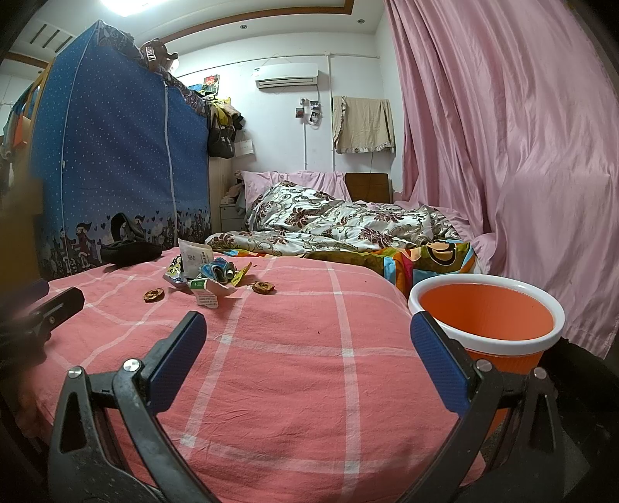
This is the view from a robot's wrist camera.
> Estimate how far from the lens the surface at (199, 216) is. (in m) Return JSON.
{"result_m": 1.757}
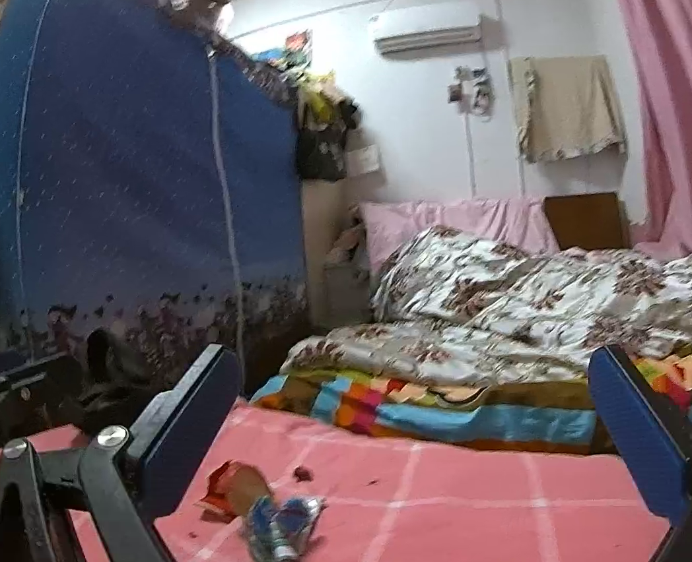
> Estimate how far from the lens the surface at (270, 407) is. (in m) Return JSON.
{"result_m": 0.753}
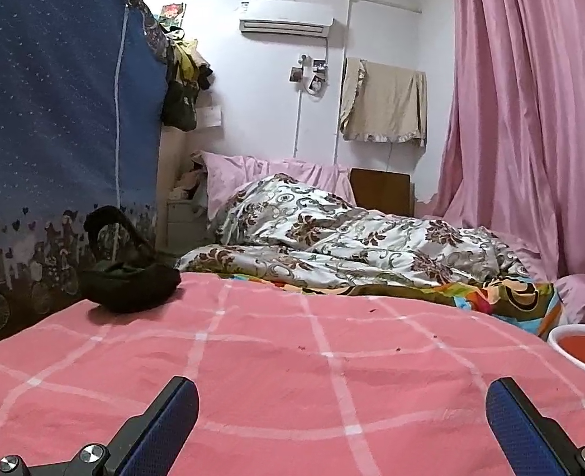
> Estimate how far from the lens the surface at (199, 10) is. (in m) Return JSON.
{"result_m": 2.674}
